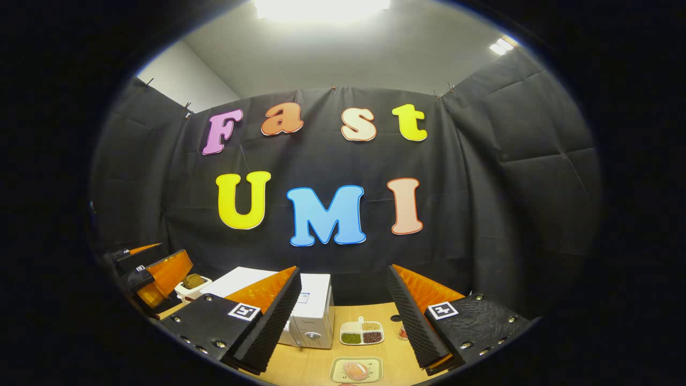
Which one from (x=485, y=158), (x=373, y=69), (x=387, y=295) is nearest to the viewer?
(x=485, y=158)

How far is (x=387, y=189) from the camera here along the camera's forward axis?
30.80 inches

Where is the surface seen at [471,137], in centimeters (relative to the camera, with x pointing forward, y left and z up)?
(64.4, -65.5, 34.2)

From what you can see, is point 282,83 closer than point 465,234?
No

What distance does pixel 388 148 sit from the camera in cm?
80.9

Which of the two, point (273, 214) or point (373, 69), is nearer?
point (273, 214)

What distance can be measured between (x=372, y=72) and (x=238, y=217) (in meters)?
2.305

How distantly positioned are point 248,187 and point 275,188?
0.468 ft

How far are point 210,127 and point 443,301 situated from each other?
1225 millimetres

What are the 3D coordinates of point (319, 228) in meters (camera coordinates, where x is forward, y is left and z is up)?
(0.748, 0.110, -0.162)

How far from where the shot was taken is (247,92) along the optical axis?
170.9cm

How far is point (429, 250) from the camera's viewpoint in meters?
0.742

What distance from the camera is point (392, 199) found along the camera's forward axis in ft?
2.551

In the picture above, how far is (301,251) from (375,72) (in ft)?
7.721

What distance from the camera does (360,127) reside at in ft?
2.674

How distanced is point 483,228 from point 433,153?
506mm

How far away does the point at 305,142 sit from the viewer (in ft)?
2.586

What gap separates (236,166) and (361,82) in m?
2.091

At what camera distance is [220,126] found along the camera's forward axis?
0.733m

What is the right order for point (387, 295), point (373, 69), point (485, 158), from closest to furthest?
point (485, 158), point (387, 295), point (373, 69)

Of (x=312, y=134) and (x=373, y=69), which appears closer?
(x=312, y=134)

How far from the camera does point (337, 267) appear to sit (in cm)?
72.6

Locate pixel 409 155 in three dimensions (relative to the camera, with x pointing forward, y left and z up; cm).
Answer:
(80.9, -33.5, 23.9)
